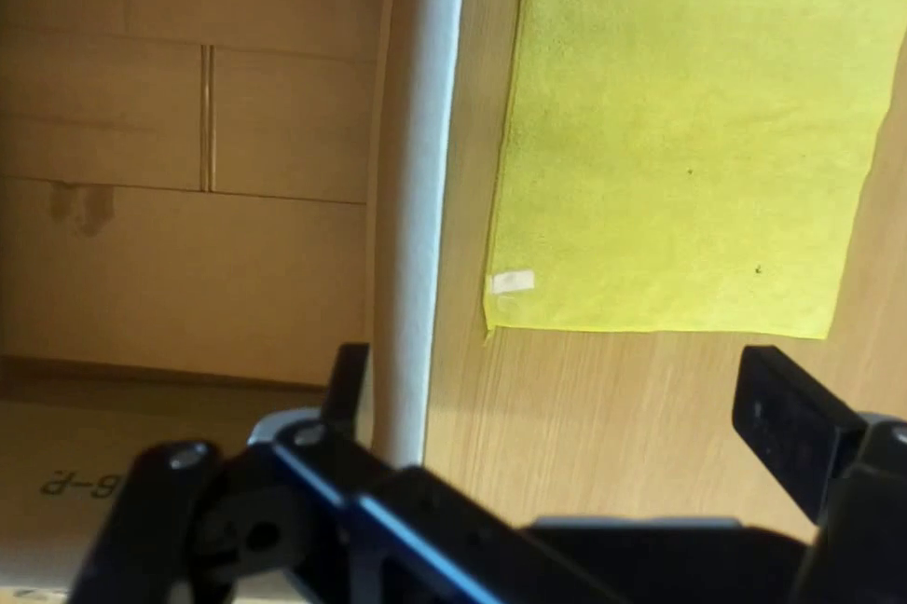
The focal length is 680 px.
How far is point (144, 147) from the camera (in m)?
0.546
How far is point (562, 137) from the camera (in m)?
0.565
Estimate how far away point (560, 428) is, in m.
0.629
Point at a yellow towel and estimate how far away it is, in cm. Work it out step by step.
Location: (708, 41)
Opposite edges: (507, 123), (875, 135)
Apparent size = √((875 - 507)² + (135 - 123)²) = 368 px
Real size ≈ 30.7 cm
Distance from the camera = focal length × real size / apparent size = 680 × 30.7 / 368 = 56.7 cm
